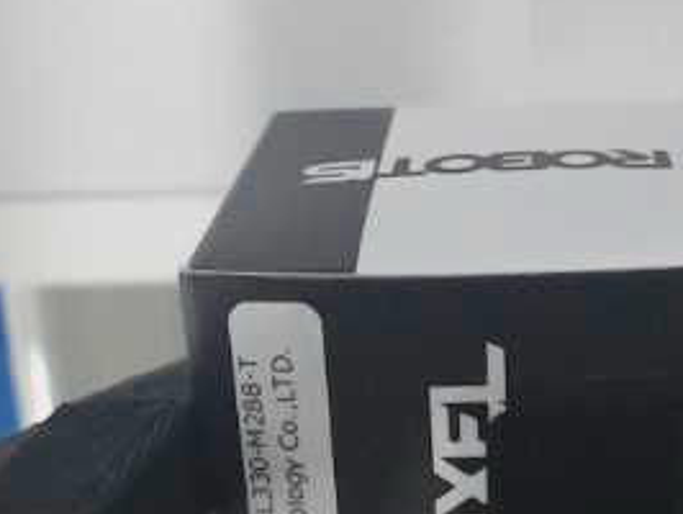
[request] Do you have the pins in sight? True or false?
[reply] False
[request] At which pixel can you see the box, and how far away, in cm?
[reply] 486,492, 13 cm
